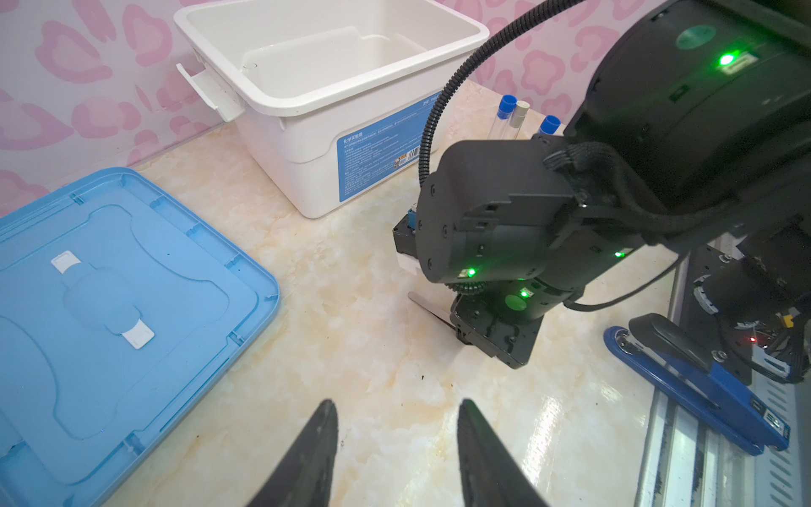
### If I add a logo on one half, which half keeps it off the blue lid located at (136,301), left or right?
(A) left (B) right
(B)

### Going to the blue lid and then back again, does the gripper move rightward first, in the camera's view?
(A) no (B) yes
(A)

